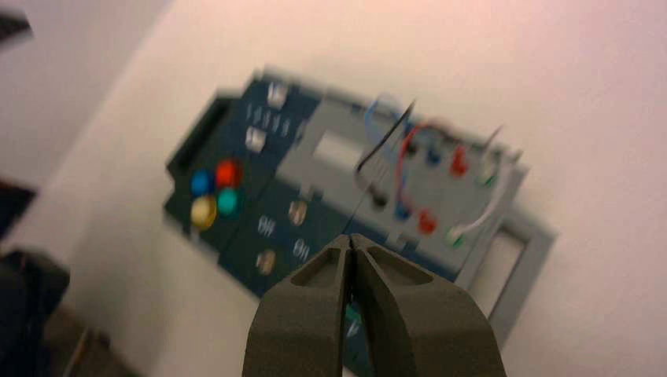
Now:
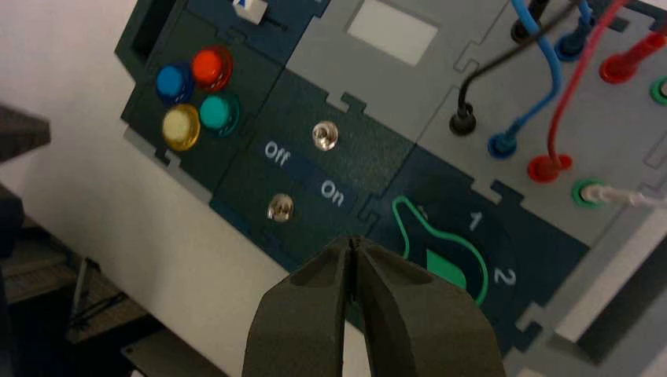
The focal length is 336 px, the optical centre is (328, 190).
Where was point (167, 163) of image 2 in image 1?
[189, 237]
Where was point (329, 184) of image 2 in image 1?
[300, 241]
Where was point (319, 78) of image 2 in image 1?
[296, 178]
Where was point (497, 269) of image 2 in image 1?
hidden
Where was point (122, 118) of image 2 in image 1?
[162, 207]
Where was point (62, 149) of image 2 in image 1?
[100, 240]
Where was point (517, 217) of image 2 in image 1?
[415, 256]
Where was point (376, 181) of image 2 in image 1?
[329, 239]
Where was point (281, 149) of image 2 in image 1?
[269, 220]
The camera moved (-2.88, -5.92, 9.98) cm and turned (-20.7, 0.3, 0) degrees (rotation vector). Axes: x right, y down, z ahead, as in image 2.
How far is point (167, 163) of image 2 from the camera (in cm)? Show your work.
Same point in image 1: (189, 237)
Lens distortion: small
Without the rotation = (189, 237) rotated by (20.7, -0.3, 0) degrees = (185, 114)
Parallax in y = 114 - 163 = -49 px
Pixels from centre = 114 - 190 = -76 px
Depth = (focal length · move down - pixels from centre · move ahead) / parallax = (336 · (-5.92) - (-76) · 9.98) / (-49) = (-1989.12 - (-758.48)) / (-49) = -1230.64 / (-49) = 25.1 cm
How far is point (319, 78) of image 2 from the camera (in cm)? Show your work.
Same point in image 1: (296, 178)
Lens distortion: small
Without the rotation = (296, 178) rotated by (20.7, -0.3, 0) degrees = (291, 49)
Parallax in y = 49 - 78 = -29 px
Pixels from centre = 49 - 190 = -141 px
Depth = (focal length · move down - pixels from centre · move ahead) / parallax = (336 · (-5.92) - (-141) · 9.98) / (-29) = (-1989.12 - (-1407.18)) / (-29) = -581.94 / (-29) = 20.1 cm
